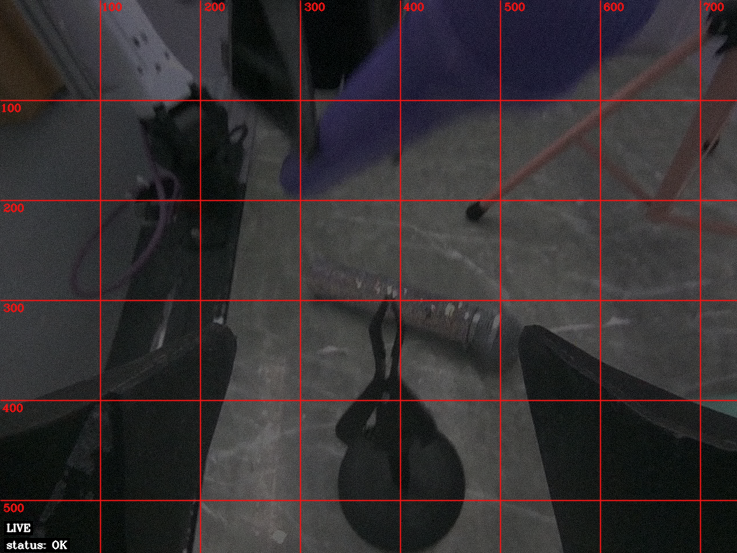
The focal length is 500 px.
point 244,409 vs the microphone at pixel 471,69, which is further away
point 244,409
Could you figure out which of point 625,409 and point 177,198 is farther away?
point 177,198
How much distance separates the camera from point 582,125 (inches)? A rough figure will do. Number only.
19
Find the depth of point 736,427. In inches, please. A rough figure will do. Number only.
3
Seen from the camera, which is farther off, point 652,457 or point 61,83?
point 61,83
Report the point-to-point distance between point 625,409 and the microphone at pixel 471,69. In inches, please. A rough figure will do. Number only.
3
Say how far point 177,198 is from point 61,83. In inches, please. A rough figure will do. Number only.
16
